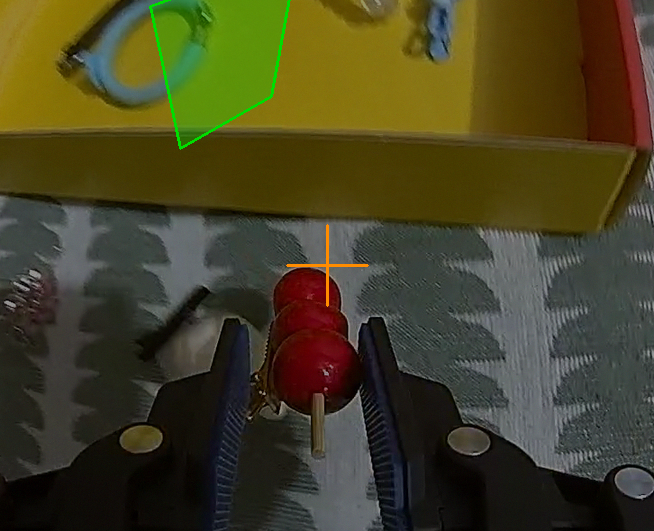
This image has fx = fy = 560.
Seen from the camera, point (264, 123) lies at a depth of 21cm.
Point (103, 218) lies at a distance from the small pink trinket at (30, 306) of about 6cm.
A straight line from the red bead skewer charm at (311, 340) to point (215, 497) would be 4cm long.
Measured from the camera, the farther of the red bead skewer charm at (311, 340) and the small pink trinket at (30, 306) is the small pink trinket.
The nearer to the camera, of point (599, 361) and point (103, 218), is point (599, 361).
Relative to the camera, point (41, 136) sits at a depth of 18cm.
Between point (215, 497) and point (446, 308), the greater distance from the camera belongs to point (446, 308).
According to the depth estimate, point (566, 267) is 17cm from the camera.
